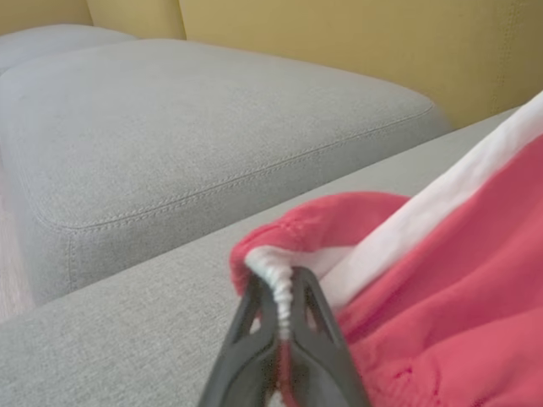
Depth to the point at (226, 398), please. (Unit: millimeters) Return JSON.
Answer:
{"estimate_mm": 66}
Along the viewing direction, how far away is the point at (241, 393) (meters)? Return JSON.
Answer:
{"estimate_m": 0.068}
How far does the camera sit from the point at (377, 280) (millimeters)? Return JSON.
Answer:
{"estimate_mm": 125}
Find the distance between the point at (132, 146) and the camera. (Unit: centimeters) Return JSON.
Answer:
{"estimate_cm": 46.8}
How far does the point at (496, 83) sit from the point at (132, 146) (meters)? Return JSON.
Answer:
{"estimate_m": 0.500}
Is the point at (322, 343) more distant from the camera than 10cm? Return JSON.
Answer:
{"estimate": false}
